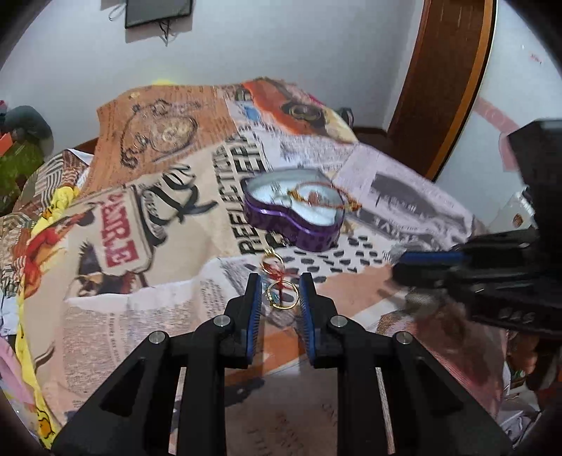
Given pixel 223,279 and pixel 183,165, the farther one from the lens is pixel 183,165.
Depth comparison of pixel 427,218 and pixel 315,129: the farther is pixel 315,129.
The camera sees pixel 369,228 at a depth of 22.6 cm.
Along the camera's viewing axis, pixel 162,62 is 85.6 cm out.
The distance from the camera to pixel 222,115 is 48.3 cm.
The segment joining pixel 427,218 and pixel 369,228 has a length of 10.7 cm.
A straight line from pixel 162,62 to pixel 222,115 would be 96.2 cm long.
